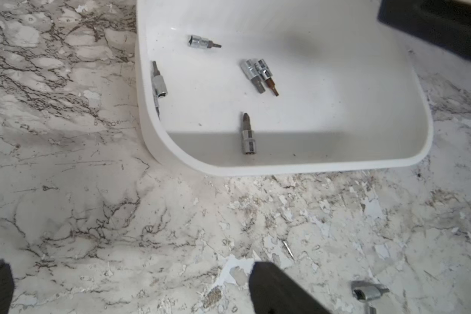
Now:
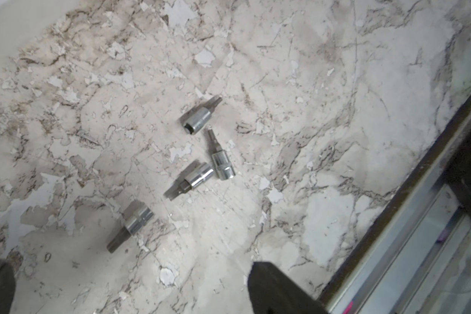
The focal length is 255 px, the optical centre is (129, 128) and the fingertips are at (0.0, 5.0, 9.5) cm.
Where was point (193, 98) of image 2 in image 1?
[365, 274]
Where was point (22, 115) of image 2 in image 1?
[257, 206]
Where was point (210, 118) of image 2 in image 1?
[377, 298]
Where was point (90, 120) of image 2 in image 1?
[293, 238]
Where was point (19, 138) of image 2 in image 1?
[250, 219]
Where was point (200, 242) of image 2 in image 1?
out of view
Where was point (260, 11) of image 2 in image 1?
[433, 246]
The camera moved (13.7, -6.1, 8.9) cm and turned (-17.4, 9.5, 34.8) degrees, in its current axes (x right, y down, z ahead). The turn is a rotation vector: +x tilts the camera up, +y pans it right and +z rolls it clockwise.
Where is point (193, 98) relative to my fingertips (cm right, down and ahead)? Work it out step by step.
In image 1: (365, 274)
Lens distortion: small
Corrected for the turn = (365, 274) rotated by (17.4, -9.5, -34.8) degrees = (304, 58)
Parallax in x = 304 - 193 = 111 px
Pixels from centre = 304 - 129 = 175 px
Depth = (focal length * move right - pixels from centre * move ahead) / parallax = (255 * 13.7 - 175 * 8.9) / 111 = (3493.5 - 1557.5) / 111 = 1936 / 111 = 17.4 cm
Right of the camera ~ 4.4 cm
Down from the camera ~ -1.9 cm
From the fingertips = (right, down, depth) - fingertips = (4.4, -1.9, 17.4) - (0.0, 5.0, 9.5) = (4.4, -6.9, 7.9) cm
Between the fingers? no
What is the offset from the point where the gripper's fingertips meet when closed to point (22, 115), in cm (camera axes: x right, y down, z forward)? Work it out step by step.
In image 1: (257, 206)
Lens distortion: small
Corrected for the turn = (257, 206) rotated by (17.4, -9.5, -34.8) degrees = (207, 60)
Parallax in x = 207 - 22 = 185 px
Pixels from centre = 207 - 129 = 78 px
Depth = (focal length * move right - pixels from centre * move ahead) / parallax = (255 * 13.7 - 78 * 8.9) / 185 = (3493.5 - 694.2) / 185 = 2799.3 / 185 = 15.1 cm
Right of the camera = (x - centre x) * depth / focal length = (22 - 129) * 15.1 / 255 = -6.3 cm
Down from the camera = (y - centre y) * depth / focal length = (115 - 128) * 15.1 / 255 = -0.8 cm
From the fingertips = (right, down, depth) - fingertips = (-6.3, -0.8, 15.1) - (0.0, 5.0, 9.5) = (-6.3, -5.8, 5.6) cm
Between the fingers? no
